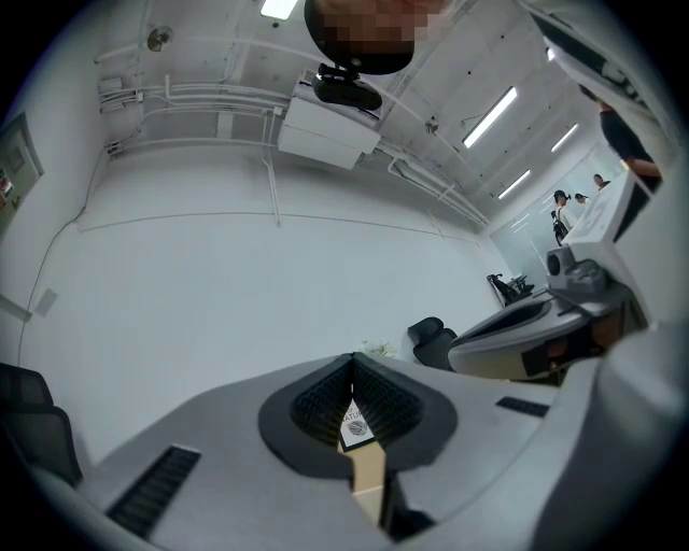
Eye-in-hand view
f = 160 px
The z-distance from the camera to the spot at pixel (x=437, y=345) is 1003 millimetres.
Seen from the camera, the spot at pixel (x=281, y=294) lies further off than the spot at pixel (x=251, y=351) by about 197 millimetres.
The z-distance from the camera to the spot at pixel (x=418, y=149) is 2187 millimetres.
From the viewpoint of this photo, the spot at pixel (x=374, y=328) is 1000 millimetres away.
